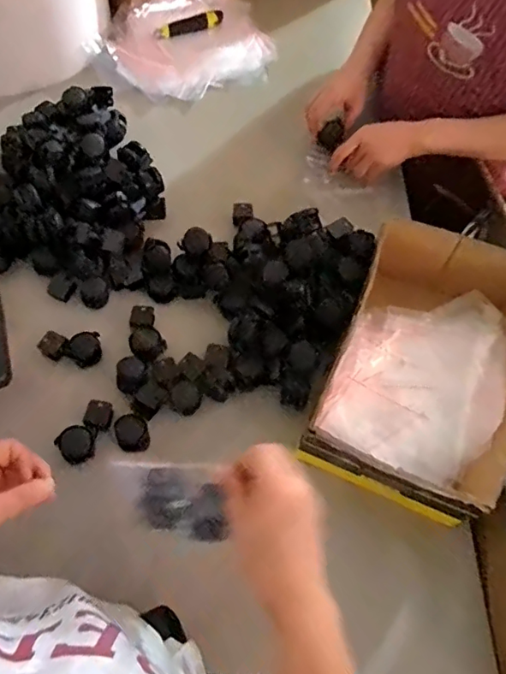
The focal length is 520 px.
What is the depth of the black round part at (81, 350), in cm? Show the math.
Edges: (64, 350), (102, 350)
Real size ~ 5.5 cm
Size in the image = 102 - 64 = 38 px
Distance from the camera = focal length * real size / size in the image = 520 * 5.5 / 38 = 75.3 cm
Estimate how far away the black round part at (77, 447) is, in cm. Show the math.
Edges: (54, 443), (95, 443)
Real size ~ 5.4 cm
Size in the image = 95 - 54 = 41 px
Distance from the camera = focal length * real size / size in the image = 520 * 5.4 / 41 = 68.5 cm
